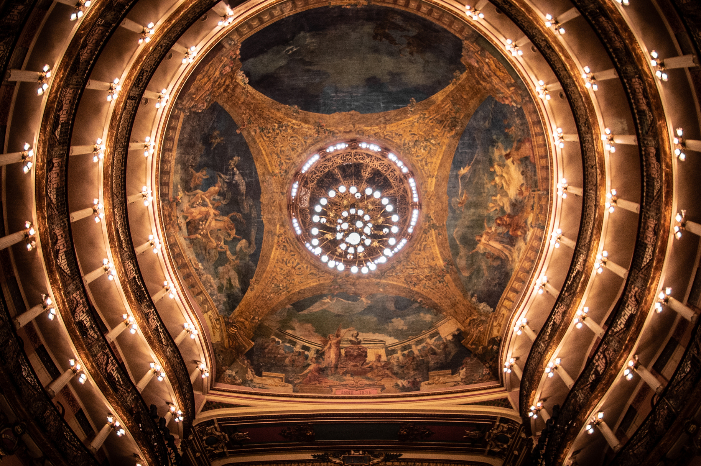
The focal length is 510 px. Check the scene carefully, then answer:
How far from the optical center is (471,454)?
724 inches

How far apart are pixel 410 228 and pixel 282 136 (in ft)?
22.7

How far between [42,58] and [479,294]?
16.6 metres

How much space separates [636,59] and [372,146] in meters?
11.7

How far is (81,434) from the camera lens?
47.9 feet

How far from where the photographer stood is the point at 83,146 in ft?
48.3

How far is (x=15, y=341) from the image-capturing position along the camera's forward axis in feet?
40.2

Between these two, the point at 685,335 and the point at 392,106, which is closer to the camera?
the point at 685,335

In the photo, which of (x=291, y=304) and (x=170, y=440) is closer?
(x=170, y=440)

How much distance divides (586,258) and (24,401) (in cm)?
1619

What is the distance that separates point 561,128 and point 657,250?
5.57 meters

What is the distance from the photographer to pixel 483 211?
21.0 m

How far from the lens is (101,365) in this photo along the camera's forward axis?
48.3ft

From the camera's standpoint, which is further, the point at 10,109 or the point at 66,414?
the point at 66,414

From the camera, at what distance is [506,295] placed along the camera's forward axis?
64.6 ft

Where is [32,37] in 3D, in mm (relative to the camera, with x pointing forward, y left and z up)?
(11701, 7329, 4504)

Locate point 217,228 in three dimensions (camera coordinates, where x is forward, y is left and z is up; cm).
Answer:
(2109, 553, 17)

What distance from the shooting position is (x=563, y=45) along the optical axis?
14.6 metres

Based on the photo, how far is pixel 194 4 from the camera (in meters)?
15.1

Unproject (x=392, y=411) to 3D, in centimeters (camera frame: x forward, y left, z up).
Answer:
(1853, -155, -654)

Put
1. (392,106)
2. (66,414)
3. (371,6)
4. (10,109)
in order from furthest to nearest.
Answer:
(392,106), (371,6), (66,414), (10,109)

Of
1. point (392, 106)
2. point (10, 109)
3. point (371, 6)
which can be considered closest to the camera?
point (10, 109)

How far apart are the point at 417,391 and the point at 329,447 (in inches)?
154
